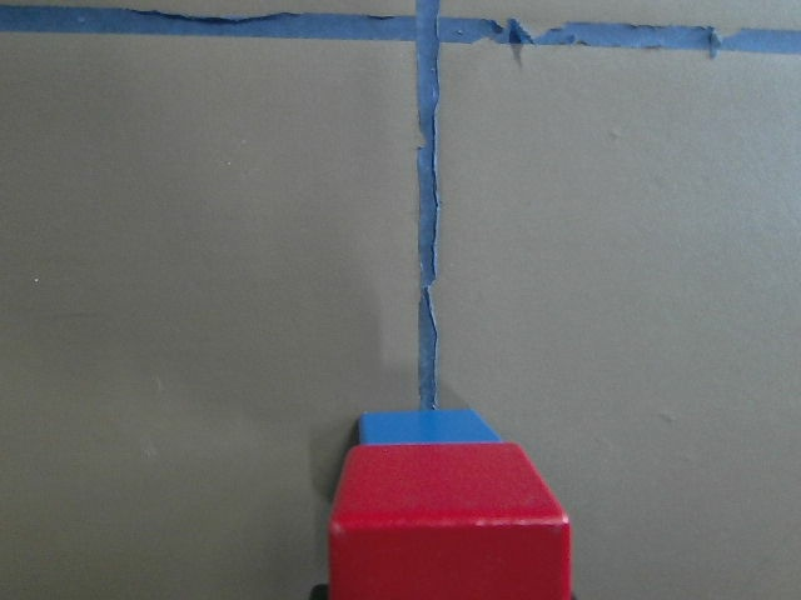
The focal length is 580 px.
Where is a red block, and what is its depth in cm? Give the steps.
Pixel: (438, 521)
Endpoints: (331, 521), (567, 521)
Apparent size = 567 - 331 = 236 px
Actual size: about 5.6 cm
Distance from the camera = focal length * actual size / apparent size = 580 * 5.6 / 236 = 13.8 cm
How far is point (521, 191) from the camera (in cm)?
24.6
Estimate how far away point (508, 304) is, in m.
0.249
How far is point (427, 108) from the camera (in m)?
0.240
